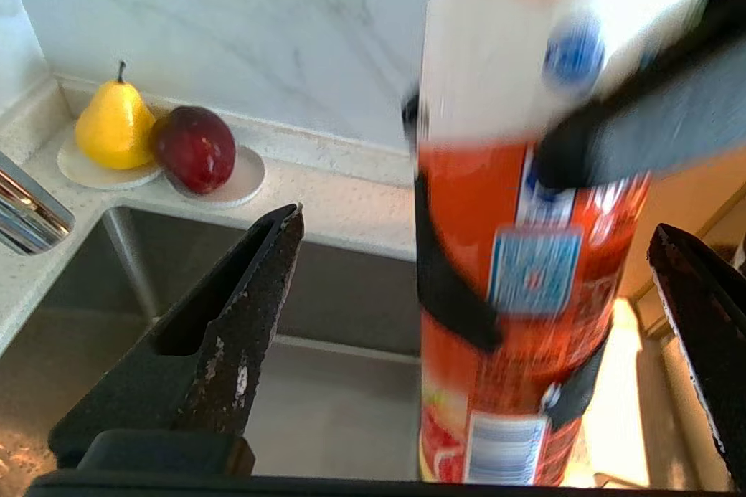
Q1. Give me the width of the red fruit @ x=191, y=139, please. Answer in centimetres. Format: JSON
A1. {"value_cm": 7.2}

